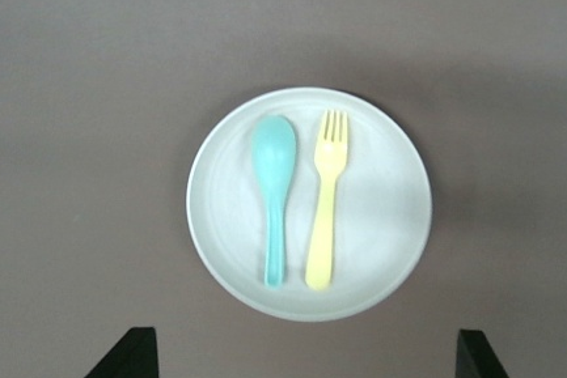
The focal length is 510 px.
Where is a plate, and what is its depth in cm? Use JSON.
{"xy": [383, 194], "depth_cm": 42.3}
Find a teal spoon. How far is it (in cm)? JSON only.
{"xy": [275, 141], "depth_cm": 39.6}
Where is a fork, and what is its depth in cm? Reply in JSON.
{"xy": [333, 135], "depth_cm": 40.6}
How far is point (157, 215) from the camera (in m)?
0.43
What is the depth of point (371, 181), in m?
0.42
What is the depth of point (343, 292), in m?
0.44
